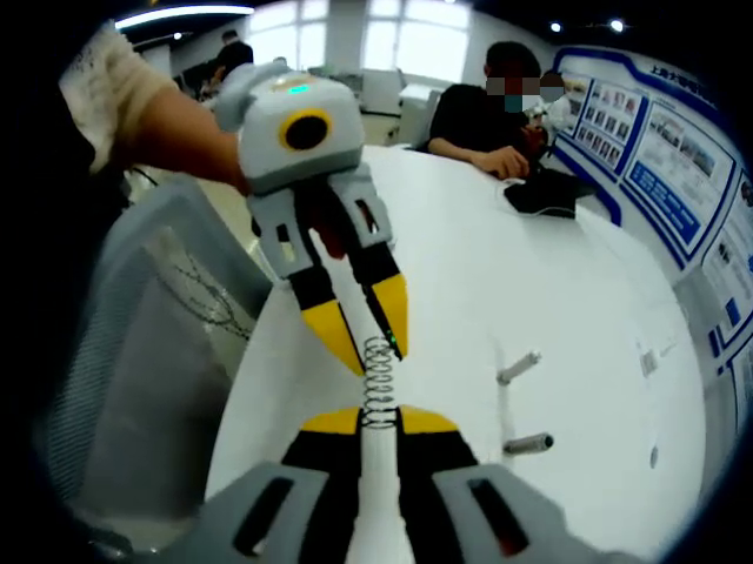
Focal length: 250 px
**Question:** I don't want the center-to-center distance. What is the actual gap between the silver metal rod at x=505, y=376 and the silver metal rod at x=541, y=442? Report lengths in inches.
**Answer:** 2.3 in

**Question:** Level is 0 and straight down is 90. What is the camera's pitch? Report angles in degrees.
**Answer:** 50°

